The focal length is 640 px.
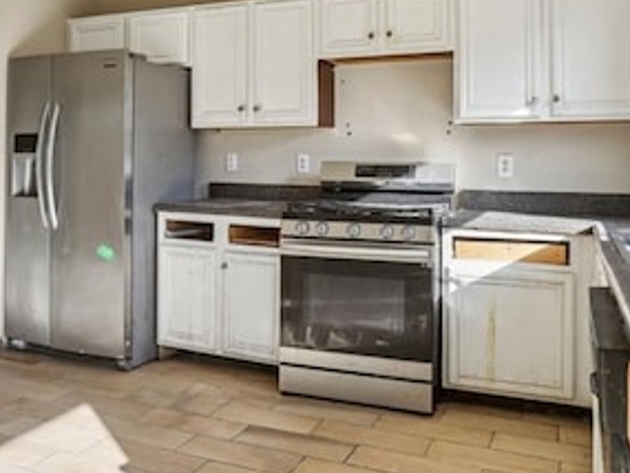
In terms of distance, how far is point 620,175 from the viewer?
3294 mm

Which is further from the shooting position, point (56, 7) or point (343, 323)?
point (56, 7)

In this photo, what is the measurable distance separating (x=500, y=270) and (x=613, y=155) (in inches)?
37.0

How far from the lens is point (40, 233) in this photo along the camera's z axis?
373cm

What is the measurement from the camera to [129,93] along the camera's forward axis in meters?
3.47

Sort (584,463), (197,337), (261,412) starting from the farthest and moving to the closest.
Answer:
(197,337)
(261,412)
(584,463)

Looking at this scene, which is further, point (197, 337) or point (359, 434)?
point (197, 337)

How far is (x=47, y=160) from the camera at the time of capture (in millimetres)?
3625

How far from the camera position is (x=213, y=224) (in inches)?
142

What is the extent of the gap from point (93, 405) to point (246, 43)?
2.16 m

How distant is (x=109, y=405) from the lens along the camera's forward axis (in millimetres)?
3096

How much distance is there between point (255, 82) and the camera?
373 centimetres

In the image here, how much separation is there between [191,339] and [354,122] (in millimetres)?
1586

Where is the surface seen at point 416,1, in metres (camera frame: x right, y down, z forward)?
(0.54, -1.26, 3.32)

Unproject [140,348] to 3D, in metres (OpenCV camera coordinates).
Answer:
(-1.01, 0.63, 3.68)

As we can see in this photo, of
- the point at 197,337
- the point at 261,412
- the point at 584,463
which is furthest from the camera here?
the point at 197,337

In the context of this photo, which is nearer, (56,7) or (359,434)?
(359,434)

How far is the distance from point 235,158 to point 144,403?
1677 millimetres

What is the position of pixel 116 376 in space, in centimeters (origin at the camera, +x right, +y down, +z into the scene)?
(-109, 76, 351)

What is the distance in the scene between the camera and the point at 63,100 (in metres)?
3.59

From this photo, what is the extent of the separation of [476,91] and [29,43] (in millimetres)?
2761

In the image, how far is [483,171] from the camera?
354 centimetres

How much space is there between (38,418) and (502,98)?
269 cm
